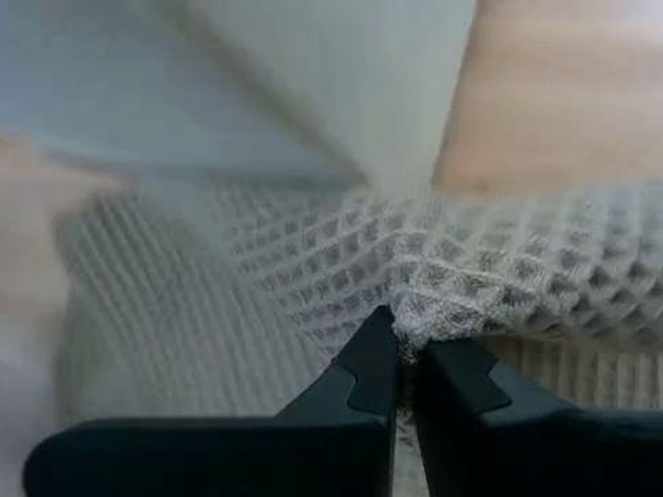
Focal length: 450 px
[request] The surface at x=421, y=316 is how far from the surface at x=598, y=79 (centimeters)? Spell it out.
[reply] Nineteen centimetres.
[request] how far away is the surface at x=49, y=218 from the camera in this shot
(Unit: centimeters) Spell it out.
[reply] Thirty-two centimetres.
[request] Tell me how much more distant the surface at x=97, y=250 is than the surface at x=598, y=79. (Unit: centimeters) Spell it out.
[reply] Eight centimetres.
[request] How far into the scene is the surface at x=525, y=89, counting from the camera (centimeters)? Spell it out.
[reply] Twenty-two centimetres.
[request] What's the camera depth reading for the surface at x=573, y=152 (centimeters)? Spell it out.
[reply] Twenty-one centimetres.
